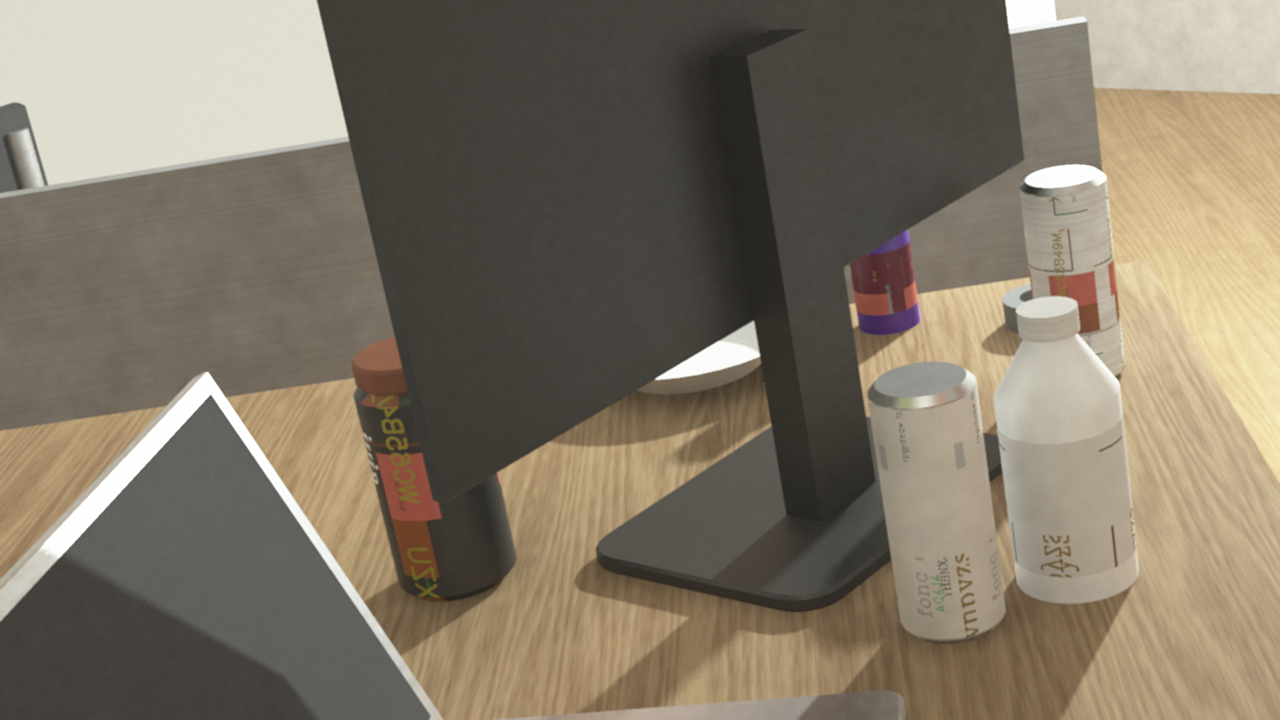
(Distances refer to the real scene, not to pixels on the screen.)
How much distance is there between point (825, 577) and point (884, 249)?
1.290ft

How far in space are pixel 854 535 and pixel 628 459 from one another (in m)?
0.226

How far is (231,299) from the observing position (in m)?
1.821

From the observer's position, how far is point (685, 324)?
3.513 ft

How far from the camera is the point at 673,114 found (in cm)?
104.7

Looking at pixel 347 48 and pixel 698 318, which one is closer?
pixel 347 48

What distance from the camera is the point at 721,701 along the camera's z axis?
0.989m

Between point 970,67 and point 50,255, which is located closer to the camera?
point 970,67

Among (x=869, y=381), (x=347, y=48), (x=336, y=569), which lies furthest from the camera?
(x=869, y=381)

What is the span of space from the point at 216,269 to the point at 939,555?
1.001m

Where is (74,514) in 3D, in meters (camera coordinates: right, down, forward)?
(-0.226, 0.062, 0.804)

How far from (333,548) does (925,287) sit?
2.354ft

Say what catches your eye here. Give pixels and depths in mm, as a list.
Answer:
- bottle [1064, 462]: 991 mm

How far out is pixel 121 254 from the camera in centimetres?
181.1

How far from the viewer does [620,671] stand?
3.397 feet

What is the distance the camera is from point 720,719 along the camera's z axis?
0.950 m

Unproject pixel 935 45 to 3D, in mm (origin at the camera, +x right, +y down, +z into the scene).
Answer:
(180, -192, 1224)

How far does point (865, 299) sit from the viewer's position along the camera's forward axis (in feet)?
4.676
